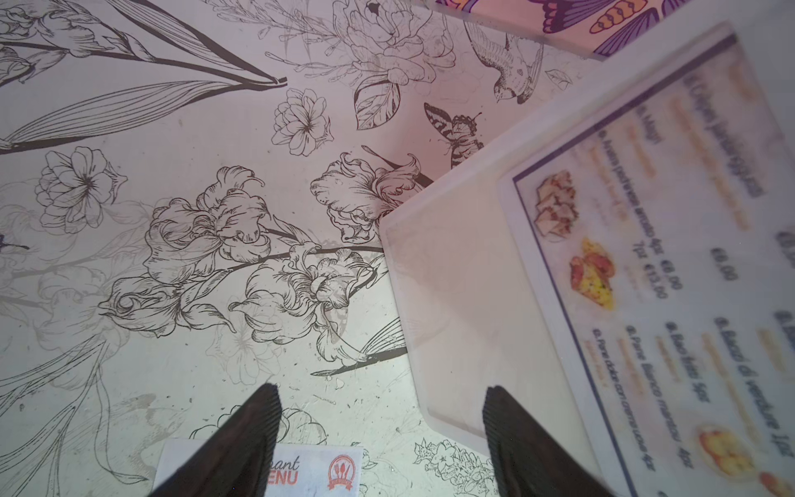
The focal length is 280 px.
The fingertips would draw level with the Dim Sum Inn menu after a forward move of 28 millimeters.
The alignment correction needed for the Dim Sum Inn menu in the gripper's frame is 93 millimeters to the right and 58 millimeters up.
